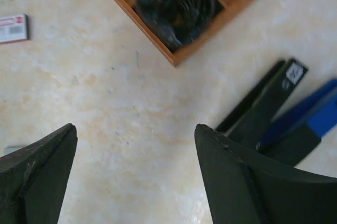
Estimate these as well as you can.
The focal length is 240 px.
To get my fingers lined up with the blue stapler located at (319, 110), which way and how far do I move sideways? (in centimeters)
Answer:
right 19.0cm
Tell me how much farther the gripper must advance to line up with the blue stapler located at (319, 110). (in centimeters)
Answer:
6.4cm
